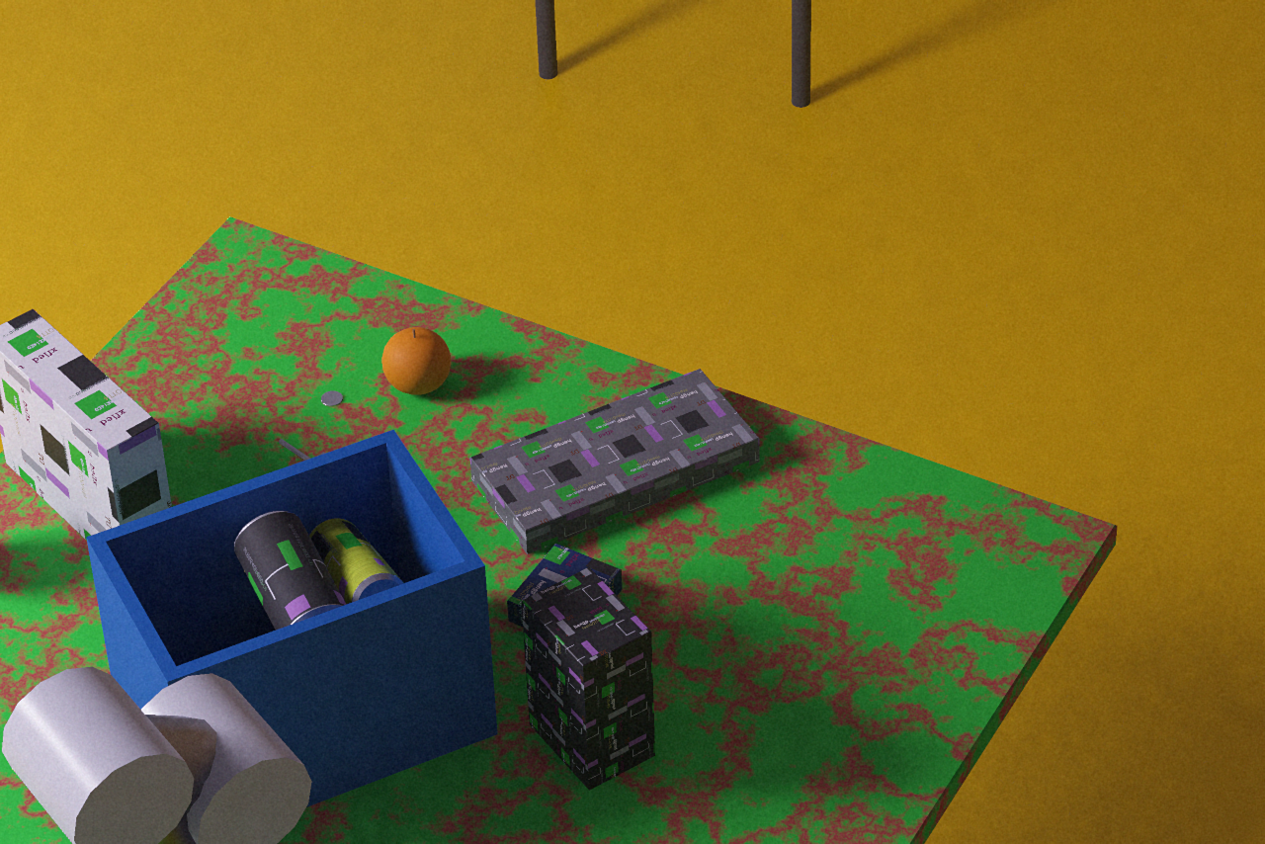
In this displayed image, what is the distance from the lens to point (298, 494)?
336.6cm

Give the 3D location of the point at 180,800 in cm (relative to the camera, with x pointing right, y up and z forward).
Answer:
(-34.5, -28.9, 282.1)

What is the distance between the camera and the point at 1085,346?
4.998 metres

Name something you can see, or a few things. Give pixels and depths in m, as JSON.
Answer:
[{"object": "can", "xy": [352, 560], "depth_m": 3.319}, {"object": "coin", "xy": [331, 398], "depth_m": 3.746}]

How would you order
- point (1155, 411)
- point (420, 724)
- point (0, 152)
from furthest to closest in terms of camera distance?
1. point (0, 152)
2. point (1155, 411)
3. point (420, 724)

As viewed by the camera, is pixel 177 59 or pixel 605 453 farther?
pixel 177 59

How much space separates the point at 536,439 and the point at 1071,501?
4.310 ft

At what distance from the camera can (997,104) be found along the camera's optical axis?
539.3cm

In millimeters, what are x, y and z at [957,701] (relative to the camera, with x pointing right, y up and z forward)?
(301, -259, 3421)

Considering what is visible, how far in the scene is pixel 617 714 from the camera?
10.858ft

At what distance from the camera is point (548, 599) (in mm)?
3301

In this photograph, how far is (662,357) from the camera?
16.418 feet

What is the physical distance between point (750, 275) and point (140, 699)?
1964mm

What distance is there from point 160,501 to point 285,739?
1.180 feet

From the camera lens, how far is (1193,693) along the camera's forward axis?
14.848 feet

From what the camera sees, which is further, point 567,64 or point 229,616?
point 567,64

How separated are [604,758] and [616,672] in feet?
0.342

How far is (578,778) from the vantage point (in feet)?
11.028
